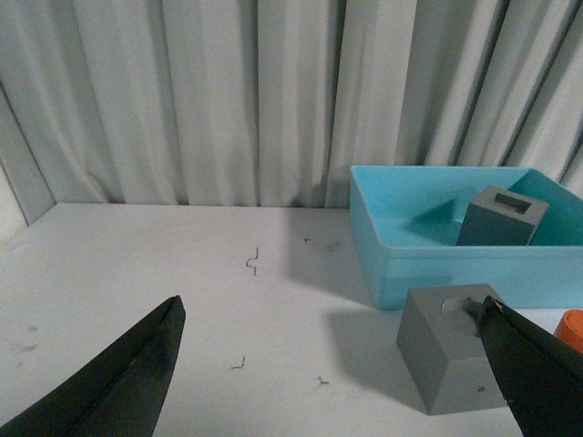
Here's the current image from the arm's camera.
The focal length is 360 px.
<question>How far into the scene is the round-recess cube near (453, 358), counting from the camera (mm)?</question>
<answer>299 mm from the camera.</answer>
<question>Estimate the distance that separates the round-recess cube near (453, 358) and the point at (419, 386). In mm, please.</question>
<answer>79 mm or so.</answer>
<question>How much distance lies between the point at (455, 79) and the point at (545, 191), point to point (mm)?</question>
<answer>That's roughly 229 mm.</answer>
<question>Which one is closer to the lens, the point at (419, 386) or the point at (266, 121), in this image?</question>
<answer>The point at (419, 386), by the look of it.</answer>
